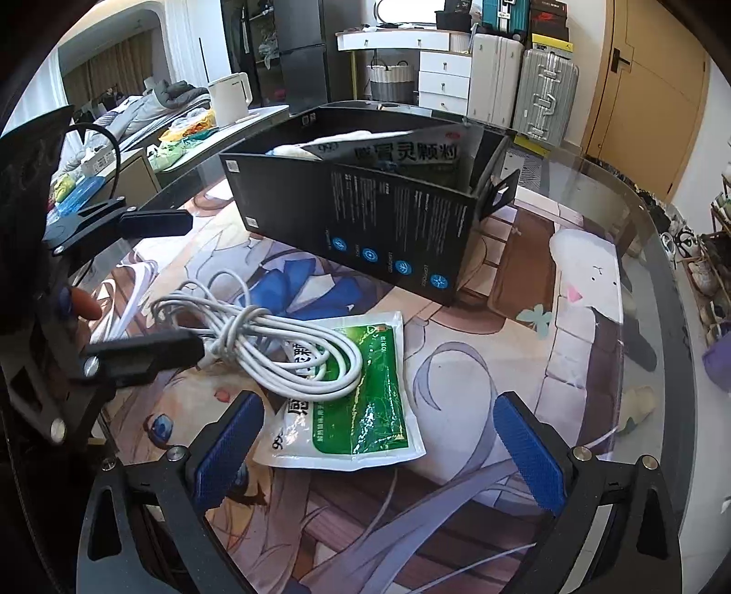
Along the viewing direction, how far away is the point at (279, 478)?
I'd estimate 10.7 centimetres.
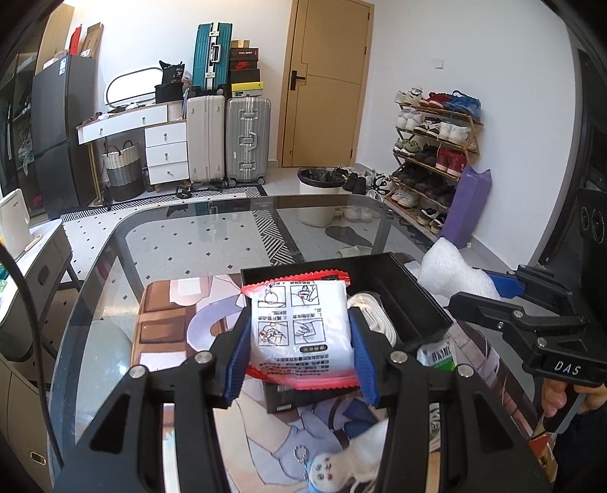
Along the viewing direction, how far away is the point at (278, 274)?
I'd estimate 21.9 centimetres.
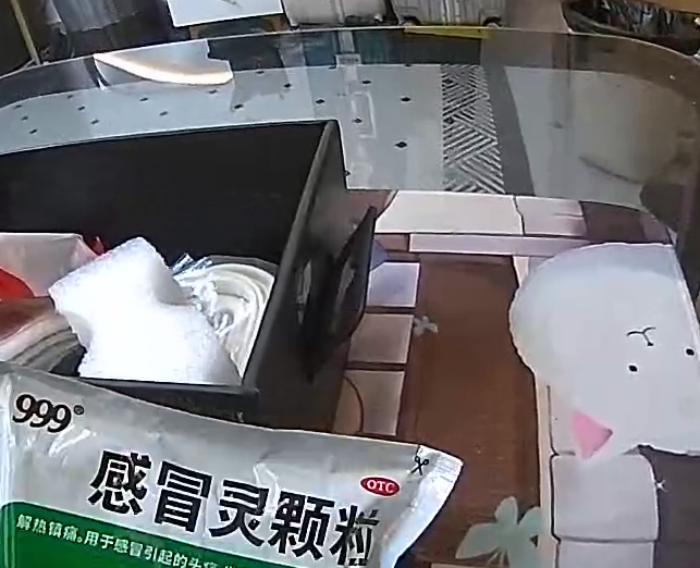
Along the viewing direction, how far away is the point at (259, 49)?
I'd estimate 54.3 centimetres.
